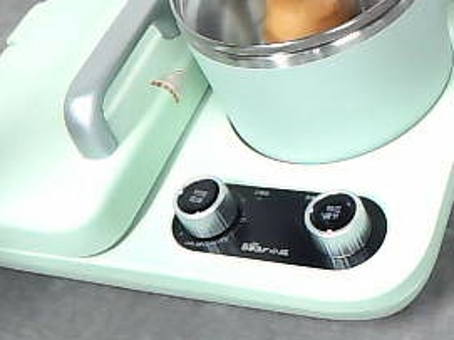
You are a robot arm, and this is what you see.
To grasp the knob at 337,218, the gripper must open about 34 millimetres.
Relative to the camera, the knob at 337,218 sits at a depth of 403 millimetres.
